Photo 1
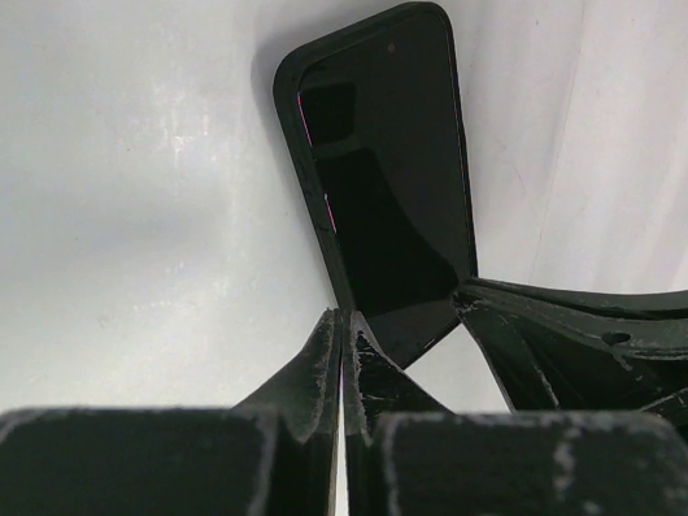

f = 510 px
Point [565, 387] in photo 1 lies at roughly 19.9 centimetres from the camera.
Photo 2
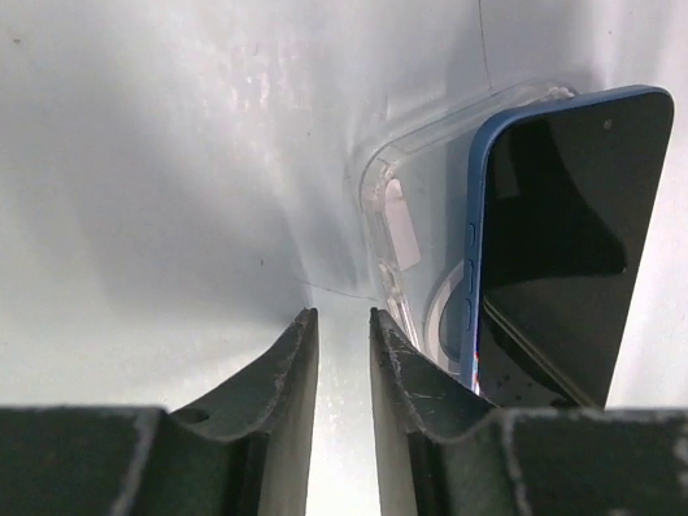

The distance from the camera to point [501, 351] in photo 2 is 18.1 centimetres.
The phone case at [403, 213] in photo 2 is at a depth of 15.5 centimetres.
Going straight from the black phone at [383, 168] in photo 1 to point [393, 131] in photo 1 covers 1.4 centimetres.
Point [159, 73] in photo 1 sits 14.6 centimetres from the camera.
